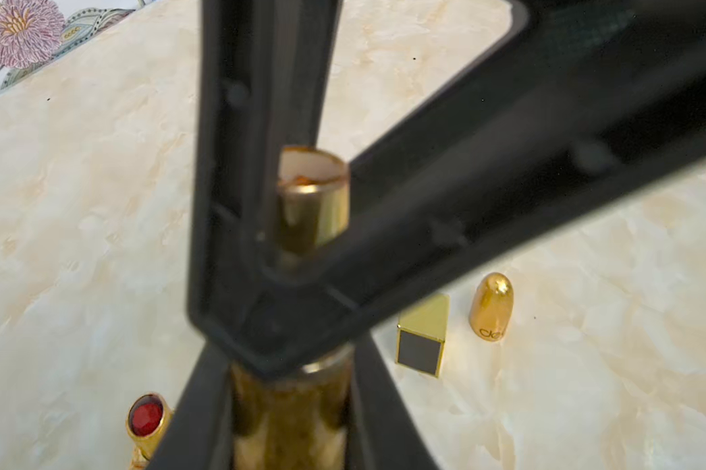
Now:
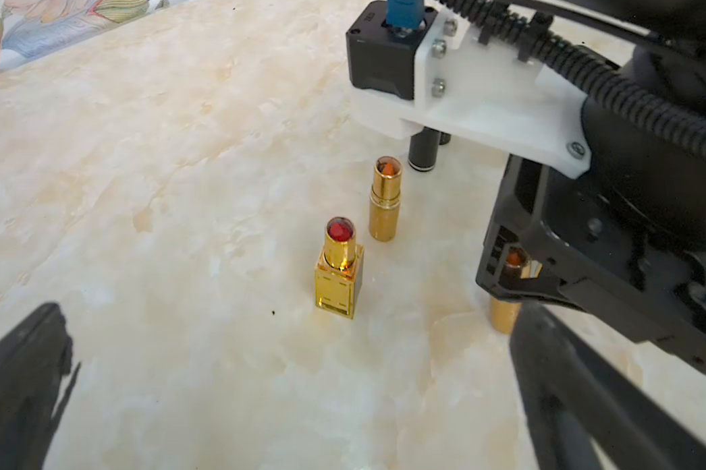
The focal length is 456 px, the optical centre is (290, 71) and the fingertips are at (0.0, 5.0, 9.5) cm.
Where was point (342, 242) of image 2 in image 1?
[148, 429]
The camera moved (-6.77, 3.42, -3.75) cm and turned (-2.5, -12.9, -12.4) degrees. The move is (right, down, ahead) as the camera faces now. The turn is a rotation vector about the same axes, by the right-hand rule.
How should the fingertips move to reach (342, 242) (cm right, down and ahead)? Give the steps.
Match in image 1: (148, 429)
Lens distortion: small
With the camera's turn undone = (148, 429) rotated by (2.5, 12.9, 12.4) degrees = (193, 354)
Disparity in x = 193 − 342 = -149 px
Pixels from centre = 193 − 290 = -97 px
Depth = (focal length × move right − pixels from centre × move ahead) ÷ disparity = (456 × (-6.77) − (-97) × (-3.75)) ÷ (-149) = (-3087.12 − 363.75) ÷ (-149) = -3450.87 ÷ (-149) = 23.2 cm
Right of the camera ≈ 2.6 cm
Down from the camera ≈ 8.2 cm
Offset = (right, down, depth) − fingertips = (2.6, 8.2, 23.2) − (0.0, 5.0, 9.5) = (2.6, 3.2, 13.7) cm
Between the fingers? no
